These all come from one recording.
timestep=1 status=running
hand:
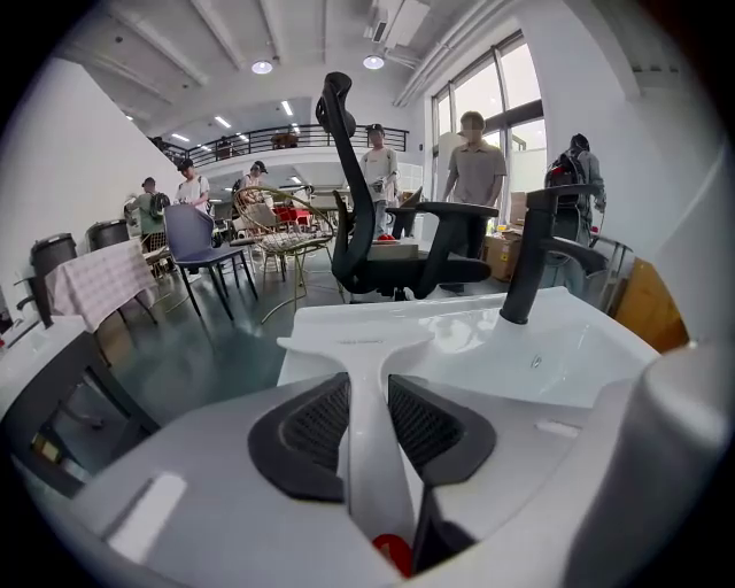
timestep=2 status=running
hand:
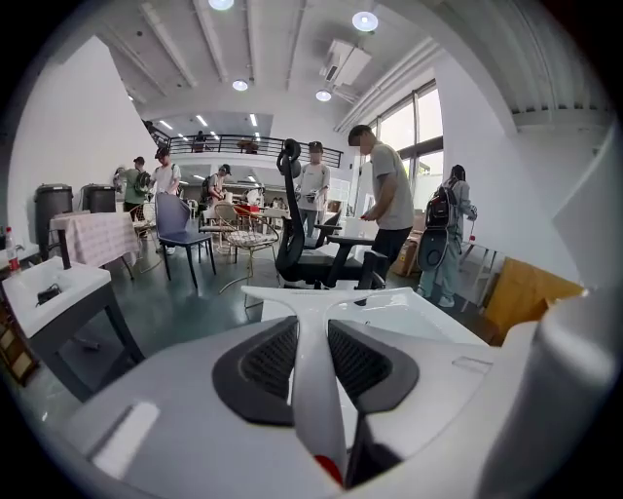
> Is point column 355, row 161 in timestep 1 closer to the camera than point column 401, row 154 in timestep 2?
yep
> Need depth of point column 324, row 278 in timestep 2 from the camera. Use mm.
809
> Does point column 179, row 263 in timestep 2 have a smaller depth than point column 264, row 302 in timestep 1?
nope
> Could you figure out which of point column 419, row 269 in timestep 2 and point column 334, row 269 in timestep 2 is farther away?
point column 419, row 269 in timestep 2
